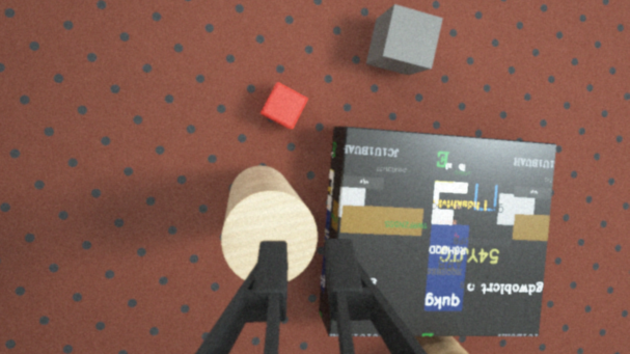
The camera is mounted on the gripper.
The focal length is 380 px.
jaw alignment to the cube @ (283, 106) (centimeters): 1 to the left / 1 up
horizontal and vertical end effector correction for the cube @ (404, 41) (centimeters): 6 to the right / 4 up
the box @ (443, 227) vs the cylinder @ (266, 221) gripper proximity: cylinder
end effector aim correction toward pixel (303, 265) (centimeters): 0 to the left / 3 down
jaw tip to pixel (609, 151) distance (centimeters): 26
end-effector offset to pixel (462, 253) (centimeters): 9 to the right / 7 down / 9 forward
